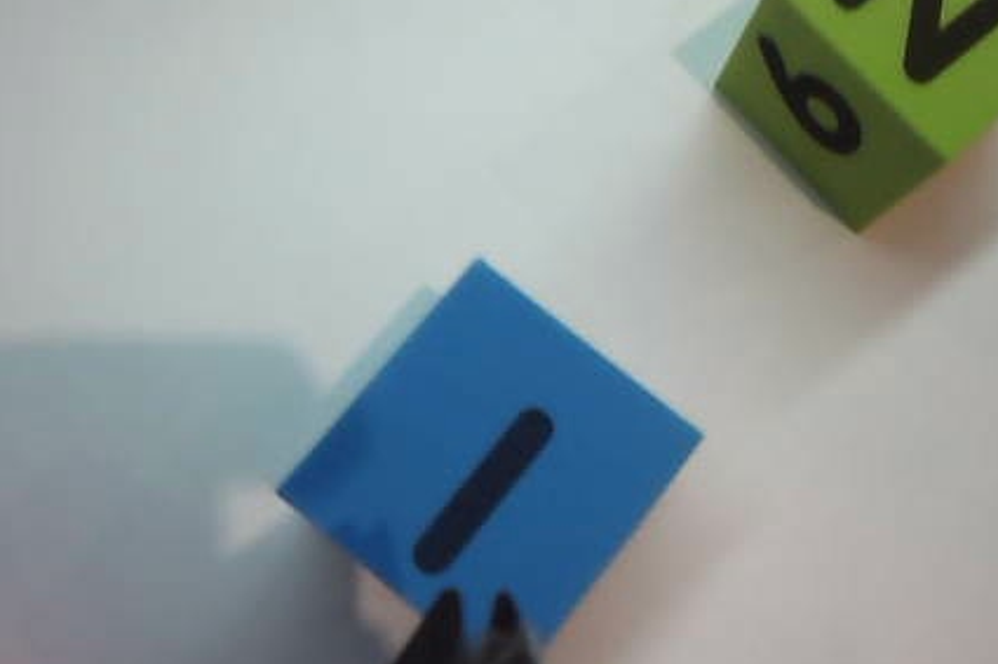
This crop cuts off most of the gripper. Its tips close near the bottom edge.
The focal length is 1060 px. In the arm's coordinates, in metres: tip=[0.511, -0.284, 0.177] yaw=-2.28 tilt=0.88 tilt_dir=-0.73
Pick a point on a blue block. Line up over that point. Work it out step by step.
Blue block: at (491, 484)
Spot straight below the gripper: (503, 629)
Offset right in the picture: about -0.002 m
Offset up in the picture: about 0.022 m
Picture right, in the arm's axes = (cos(yaw), sin(yaw)) = (cos(-2.28), sin(-2.28)) = (-0.651, -0.759)
Picture up, in the arm's axes = (-sin(yaw), cos(yaw)) = (0.759, -0.651)
Move = offset right * picture right + offset up * picture up = -0.002 * (-0.651, -0.759) + 0.022 * (0.759, -0.651) = (0.018, -0.013) m
Target = tip + move = (0.511, -0.284) + (0.018, -0.013) = (0.529, -0.297) m
Length of the move = sqrt(0.018^2 + (-0.013)^2) = 0.022 m
Already lined up (within 0.02 m)? 0.022 >= 0.02, so no
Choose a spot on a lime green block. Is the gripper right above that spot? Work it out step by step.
Lime green block: at (909, 31)
Spot straight below the gripper: (503, 629)
Offset right in the picture: about 0.074 m
Offset up in the picture: about 0.109 m
Picture right, in the arm's axes = (cos(yaw), sin(yaw)) = (cos(-2.28), sin(-2.28)) = (-0.651, -0.759)
Picture up, in the arm's axes = (-sin(yaw), cos(yaw)) = (0.759, -0.651)
Move = offset right * picture right + offset up * picture up = 0.074 * (-0.651, -0.759) + 0.109 * (0.759, -0.651) = (0.035, -0.127) m
Target = tip + move = (0.511, -0.284) + (0.035, -0.127) = (0.546, -0.411) m
Length of the move = sqrt(0.035^2 + (-0.127)^2) = 0.132 m
Lined up (within 0.02 m)? 0.132 >= 0.02, so no
